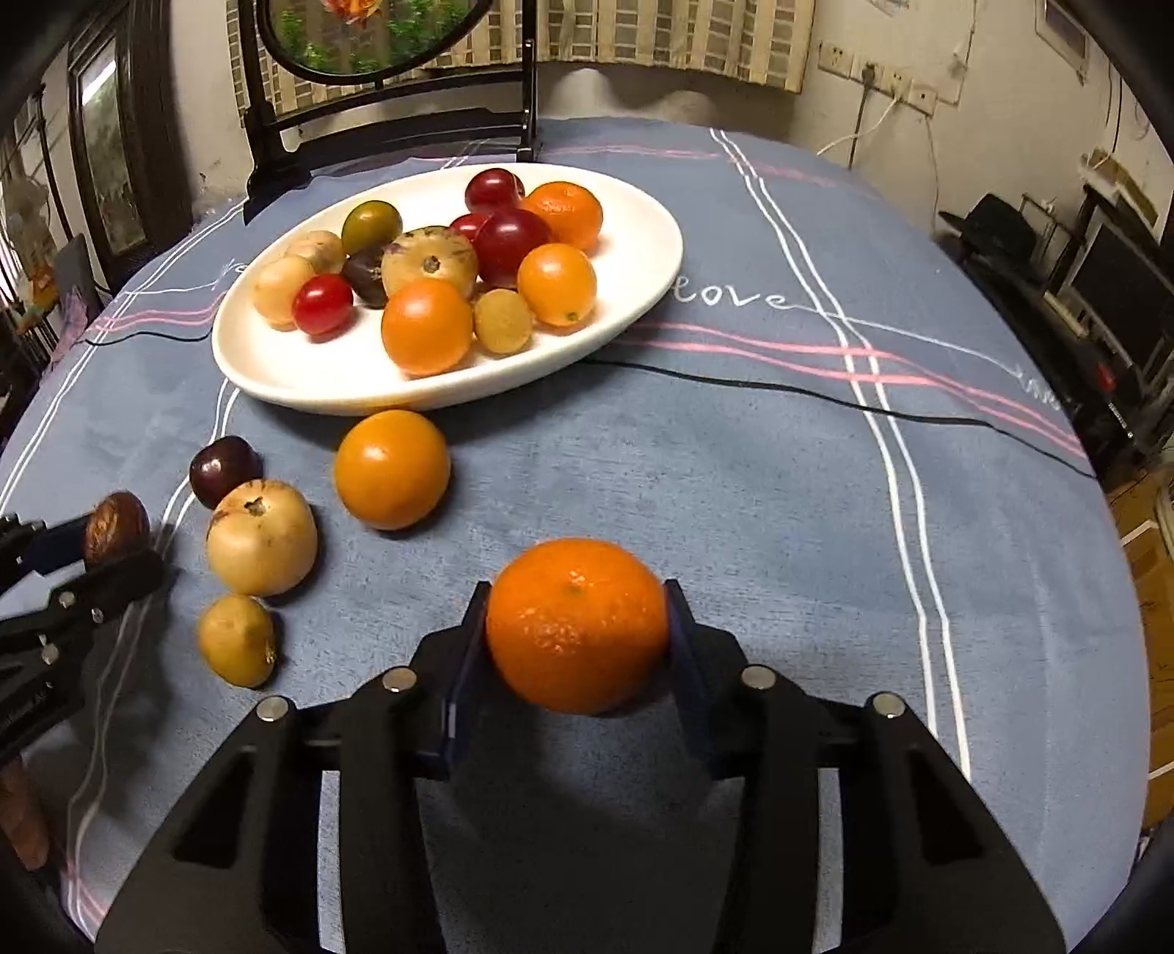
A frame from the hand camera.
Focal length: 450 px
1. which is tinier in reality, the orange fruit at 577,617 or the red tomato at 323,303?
The red tomato.
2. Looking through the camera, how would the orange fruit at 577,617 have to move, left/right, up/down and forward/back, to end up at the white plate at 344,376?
Left: 105 millimetres, then up: 76 millimetres, then forward: 85 millimetres.
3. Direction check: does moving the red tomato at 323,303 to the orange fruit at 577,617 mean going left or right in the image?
Right.
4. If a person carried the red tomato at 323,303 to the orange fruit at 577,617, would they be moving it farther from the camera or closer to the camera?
Closer.
